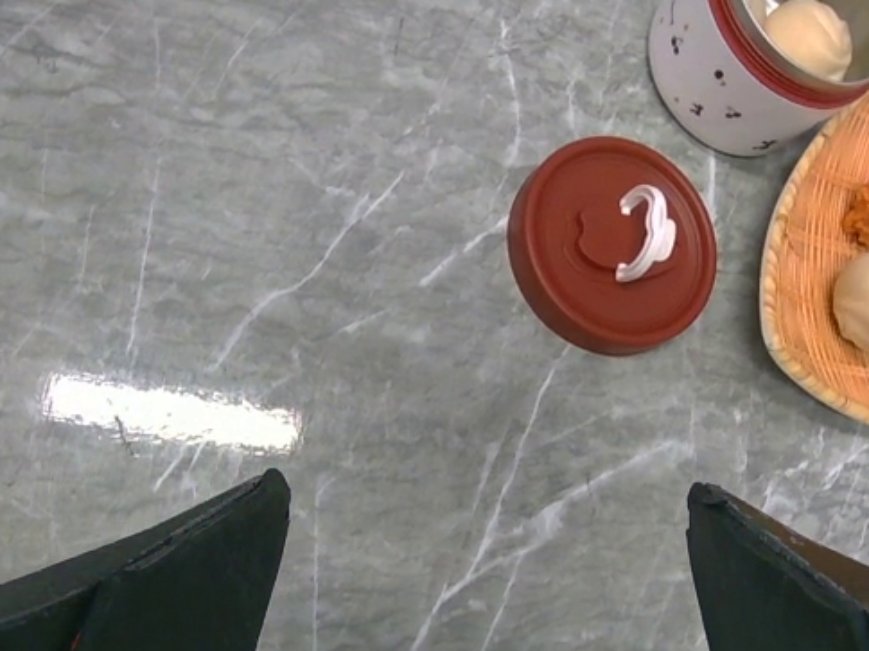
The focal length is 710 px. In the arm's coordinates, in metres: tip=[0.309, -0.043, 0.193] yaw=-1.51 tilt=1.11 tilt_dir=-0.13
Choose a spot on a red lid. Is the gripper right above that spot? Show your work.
Red lid: pixel (614, 244)
Going straight down, the gripper lands at: (357, 520)
Offset right in the image: about 0.119 m
Offset up in the image: about 0.143 m
Image right, in the arm's axes = (cos(yaw), sin(yaw)) = (cos(-1.51), sin(-1.51)) = (0.061, -0.998)
Image up, in the arm's axes = (-sin(yaw), cos(yaw)) = (0.998, 0.061)
Move = offset right * image right + offset up * image up = 0.119 * (0.061, -0.998) + 0.143 * (0.998, 0.061) = (0.150, -0.110) m
New position = tip + move = (0.309, -0.043) + (0.150, -0.110) = (0.459, -0.153) m
Distance to move = sqrt(0.150^2 + (-0.110)^2) = 0.186 m
Lined up (within 0.02 m)? 0.186 >= 0.02, so no
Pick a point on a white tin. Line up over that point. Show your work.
White tin: pixel (731, 85)
Going straight down, the gripper lands at: (357, 520)
Offset right in the image: about 0.168 m
Offset up in the image: about 0.224 m
Image right, in the arm's axes = (cos(yaw), sin(yaw)) = (cos(-1.51), sin(-1.51)) = (0.061, -0.998)
Image up, in the arm's axes = (-sin(yaw), cos(yaw)) = (0.998, 0.061)
Move = offset right * image right + offset up * image up = 0.168 * (0.061, -0.998) + 0.224 * (0.998, 0.061) = (0.234, -0.154) m
New position = tip + move = (0.309, -0.043) + (0.234, -0.154) = (0.543, -0.197) m
Distance to move = sqrt(0.234^2 + (-0.154)^2) = 0.280 m
Lined up before the move (within 0.02 m)? 0.280 >= 0.02, so no
